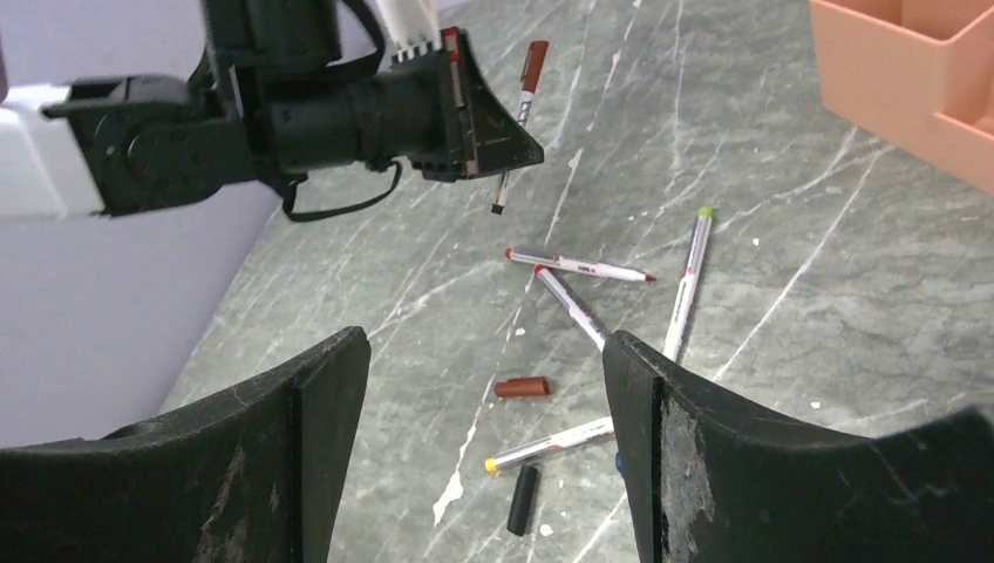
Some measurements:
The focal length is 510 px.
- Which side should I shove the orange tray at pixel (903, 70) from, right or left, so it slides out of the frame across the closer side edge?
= left
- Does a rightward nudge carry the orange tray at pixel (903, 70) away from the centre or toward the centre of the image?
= away from the centre
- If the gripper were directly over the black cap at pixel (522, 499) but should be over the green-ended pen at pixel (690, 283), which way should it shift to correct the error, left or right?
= right
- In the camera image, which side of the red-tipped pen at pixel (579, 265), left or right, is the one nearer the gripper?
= left
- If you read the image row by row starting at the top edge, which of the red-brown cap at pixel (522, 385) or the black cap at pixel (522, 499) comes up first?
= the red-brown cap
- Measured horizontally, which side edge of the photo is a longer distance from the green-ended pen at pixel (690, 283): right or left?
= left
